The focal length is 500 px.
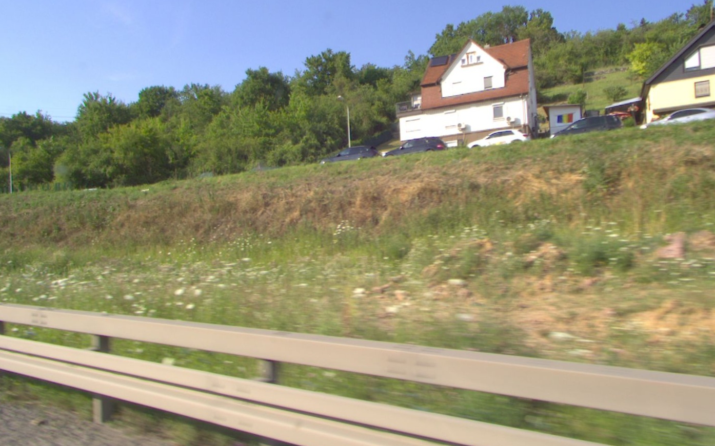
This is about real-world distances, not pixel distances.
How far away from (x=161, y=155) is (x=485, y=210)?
50625mm

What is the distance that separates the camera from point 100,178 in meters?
57.9

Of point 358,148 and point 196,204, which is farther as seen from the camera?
point 358,148

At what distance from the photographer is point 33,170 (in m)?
64.2

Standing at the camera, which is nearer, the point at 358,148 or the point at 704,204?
the point at 704,204

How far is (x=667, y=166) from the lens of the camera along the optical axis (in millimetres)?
20364

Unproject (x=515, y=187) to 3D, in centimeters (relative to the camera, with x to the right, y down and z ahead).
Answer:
(719, -155, 2272)

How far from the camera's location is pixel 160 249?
26.0m

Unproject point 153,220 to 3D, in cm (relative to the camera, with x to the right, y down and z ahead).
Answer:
(-1197, -10, 2998)

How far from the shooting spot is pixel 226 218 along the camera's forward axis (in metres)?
28.4

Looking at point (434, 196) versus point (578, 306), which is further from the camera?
point (434, 196)

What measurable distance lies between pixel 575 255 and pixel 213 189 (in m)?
23.7

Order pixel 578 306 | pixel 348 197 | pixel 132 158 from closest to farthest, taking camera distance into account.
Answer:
pixel 578 306 < pixel 348 197 < pixel 132 158

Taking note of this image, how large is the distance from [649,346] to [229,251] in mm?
20594

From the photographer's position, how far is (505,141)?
31983 mm

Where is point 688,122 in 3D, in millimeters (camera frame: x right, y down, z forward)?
(16285, -4762, 24532)

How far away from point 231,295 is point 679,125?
25560mm

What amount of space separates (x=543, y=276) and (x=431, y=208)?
13110mm

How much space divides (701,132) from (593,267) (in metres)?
18.2

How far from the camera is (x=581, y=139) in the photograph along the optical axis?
2656cm

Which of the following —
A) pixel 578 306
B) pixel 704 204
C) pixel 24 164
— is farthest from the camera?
pixel 24 164

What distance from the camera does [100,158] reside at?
5808cm

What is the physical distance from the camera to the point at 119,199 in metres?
34.9
